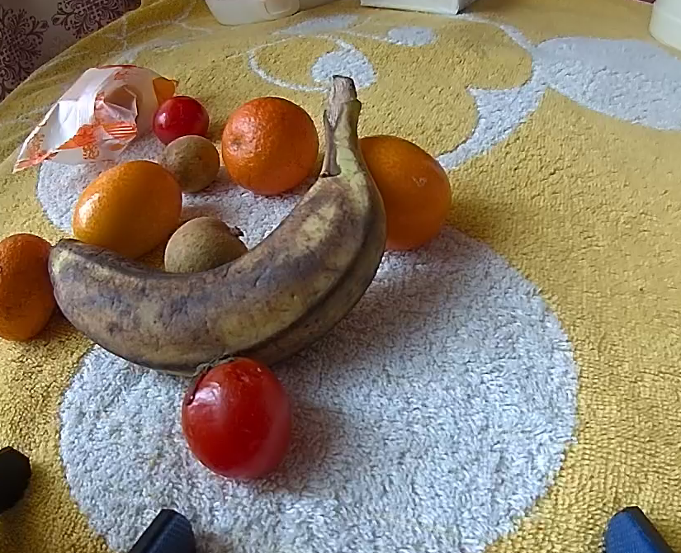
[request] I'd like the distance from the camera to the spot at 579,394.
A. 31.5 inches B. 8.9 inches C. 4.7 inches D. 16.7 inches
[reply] C
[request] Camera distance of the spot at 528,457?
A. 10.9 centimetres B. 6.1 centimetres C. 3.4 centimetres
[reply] A
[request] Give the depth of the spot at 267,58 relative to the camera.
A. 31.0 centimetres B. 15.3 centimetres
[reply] A
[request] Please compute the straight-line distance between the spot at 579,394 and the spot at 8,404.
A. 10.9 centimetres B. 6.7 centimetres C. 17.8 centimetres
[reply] C
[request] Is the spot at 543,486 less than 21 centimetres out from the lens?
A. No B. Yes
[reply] B
